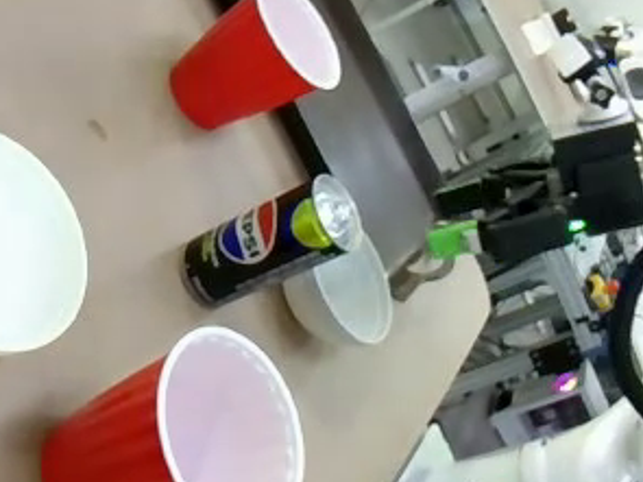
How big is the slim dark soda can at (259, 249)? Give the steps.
Physical size ≈ 12.0 cm
Opposite edges: (189, 283), (354, 204)
Apparent size = √((354 − 189)² + (283 − 204)²) = 183 px
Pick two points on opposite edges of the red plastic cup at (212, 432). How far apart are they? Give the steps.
Physical size ≈ 11.9 cm
Opposite edges: (61, 423), (301, 438)
Apparent size = √((301 − 61)² + (438 − 423)²) = 240 px
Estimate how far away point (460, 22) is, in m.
3.571
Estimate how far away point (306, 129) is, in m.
0.700
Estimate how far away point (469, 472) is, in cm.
90.3
